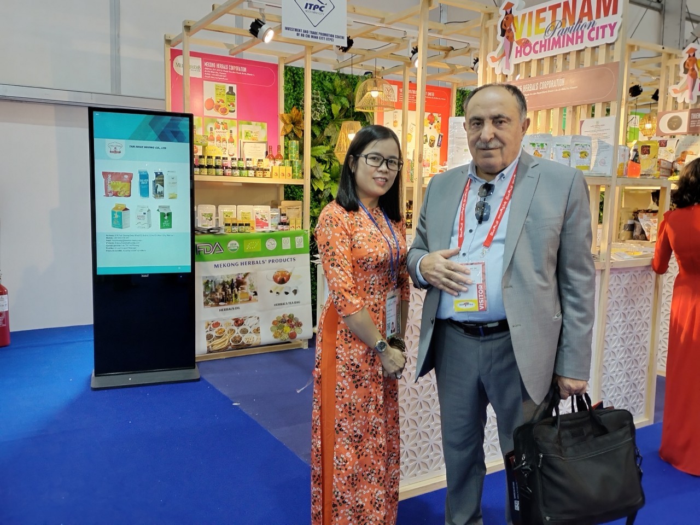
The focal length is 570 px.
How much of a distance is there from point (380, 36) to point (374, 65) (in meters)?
1.16

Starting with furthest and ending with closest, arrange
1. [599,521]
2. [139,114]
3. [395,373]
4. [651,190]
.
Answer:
[651,190] > [139,114] > [395,373] > [599,521]

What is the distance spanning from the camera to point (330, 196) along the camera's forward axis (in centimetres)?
715

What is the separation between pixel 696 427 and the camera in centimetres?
330

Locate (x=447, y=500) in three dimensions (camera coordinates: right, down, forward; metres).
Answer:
(0.39, 0.95, 2.27)

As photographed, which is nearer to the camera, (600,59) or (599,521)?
(599,521)

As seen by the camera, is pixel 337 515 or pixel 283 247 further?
pixel 283 247

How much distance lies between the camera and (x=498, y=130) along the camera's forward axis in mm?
1899

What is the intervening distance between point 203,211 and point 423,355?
395 centimetres

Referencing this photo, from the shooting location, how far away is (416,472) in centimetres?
302

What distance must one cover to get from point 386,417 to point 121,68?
18.1ft

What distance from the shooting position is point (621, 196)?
4906 mm

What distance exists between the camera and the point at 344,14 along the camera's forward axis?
3.12 metres

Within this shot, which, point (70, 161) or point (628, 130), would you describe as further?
point (628, 130)

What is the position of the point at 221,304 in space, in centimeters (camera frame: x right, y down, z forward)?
(-122, 40, 535)

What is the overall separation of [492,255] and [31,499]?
102 inches

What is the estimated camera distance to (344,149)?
677cm

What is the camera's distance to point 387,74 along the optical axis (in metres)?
6.95

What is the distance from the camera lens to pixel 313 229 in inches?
273

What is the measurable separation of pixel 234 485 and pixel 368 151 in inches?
77.0

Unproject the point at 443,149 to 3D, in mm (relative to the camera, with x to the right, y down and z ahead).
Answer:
(1369, -1658, 8312)

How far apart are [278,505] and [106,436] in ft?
4.69

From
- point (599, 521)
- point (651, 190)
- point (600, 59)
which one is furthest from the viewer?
point (651, 190)
